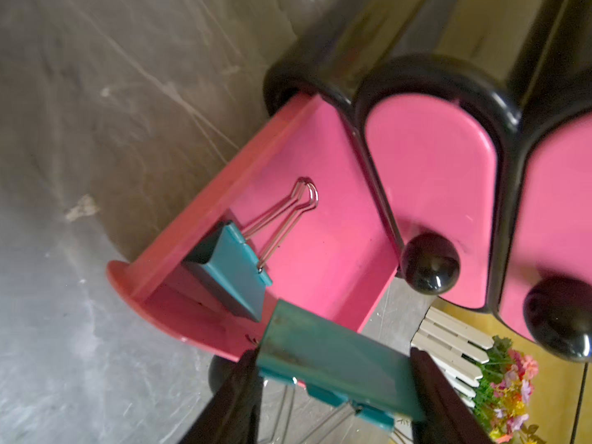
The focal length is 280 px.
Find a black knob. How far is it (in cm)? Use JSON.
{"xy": [569, 313], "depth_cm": 10.7}
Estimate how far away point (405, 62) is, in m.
0.09
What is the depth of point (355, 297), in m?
0.24
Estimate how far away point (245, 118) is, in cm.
14.7
